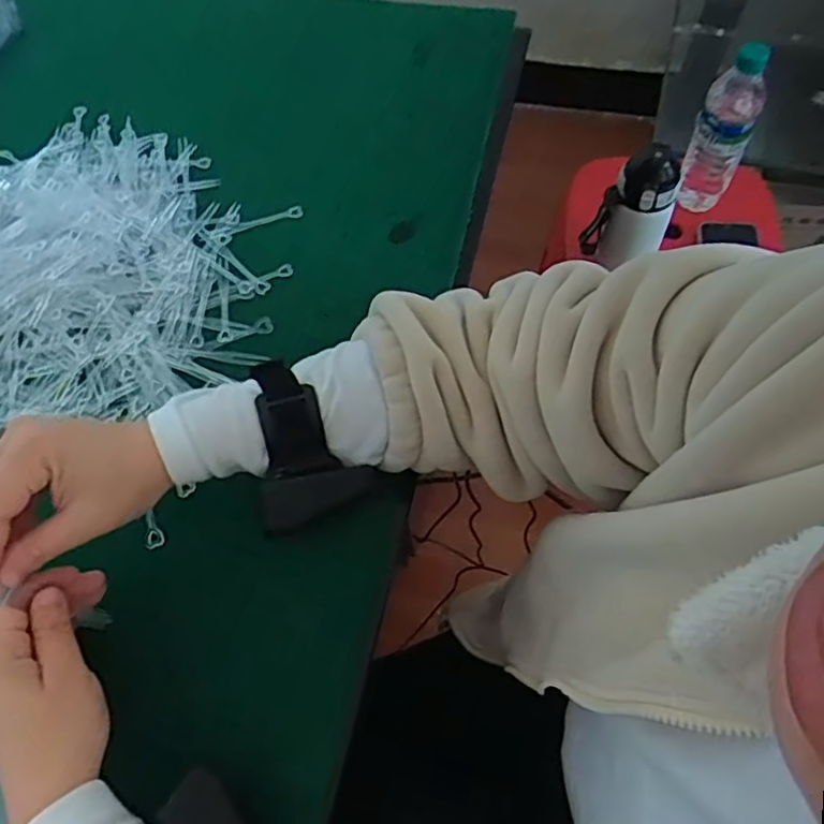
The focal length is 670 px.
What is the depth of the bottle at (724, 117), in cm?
85.0
